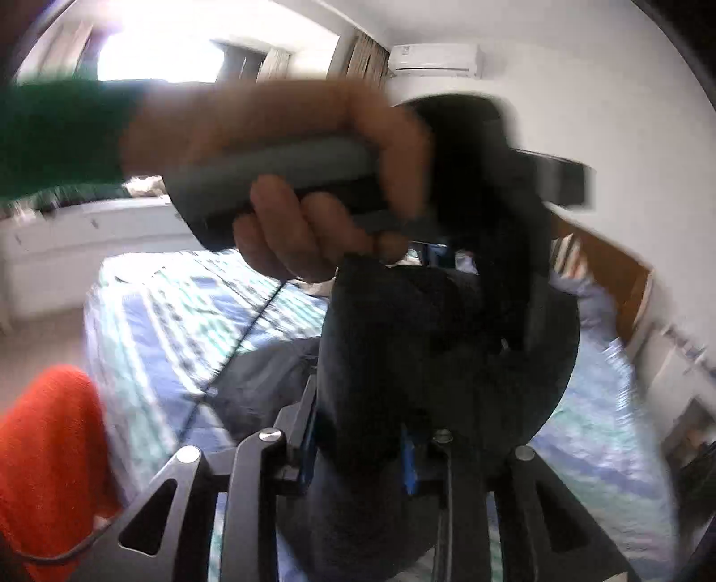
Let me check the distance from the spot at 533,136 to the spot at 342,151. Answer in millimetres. 2161 millimeters.
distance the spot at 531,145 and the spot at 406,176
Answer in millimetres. 2126 millimeters.
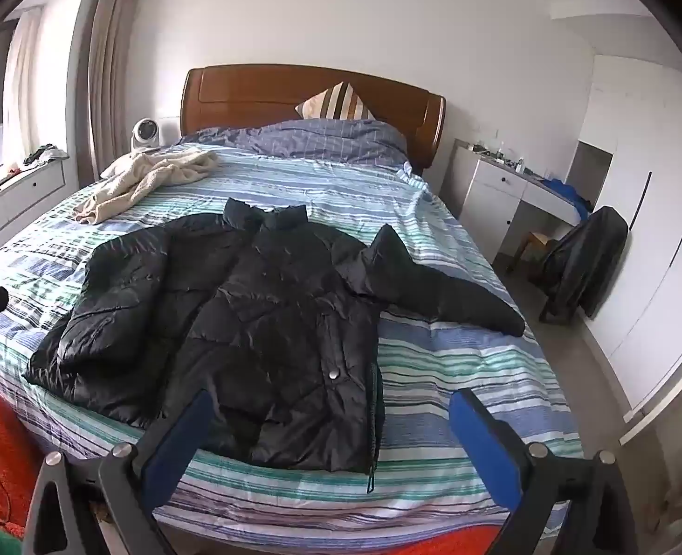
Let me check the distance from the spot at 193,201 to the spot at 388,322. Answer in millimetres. 692 millimeters.
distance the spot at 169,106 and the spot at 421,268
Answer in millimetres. 2376 millimeters.
